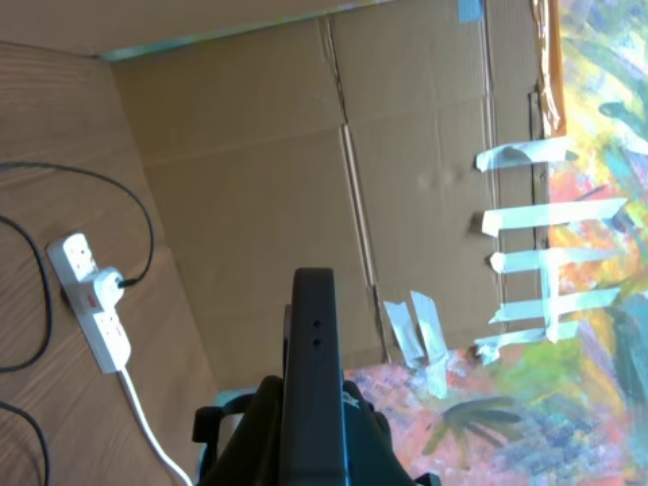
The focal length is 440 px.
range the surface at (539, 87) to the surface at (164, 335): 91 cm
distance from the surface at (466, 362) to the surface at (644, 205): 55 cm
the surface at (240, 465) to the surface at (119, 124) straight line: 93 cm
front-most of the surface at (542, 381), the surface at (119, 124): The surface at (119, 124)
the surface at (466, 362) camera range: 112 cm
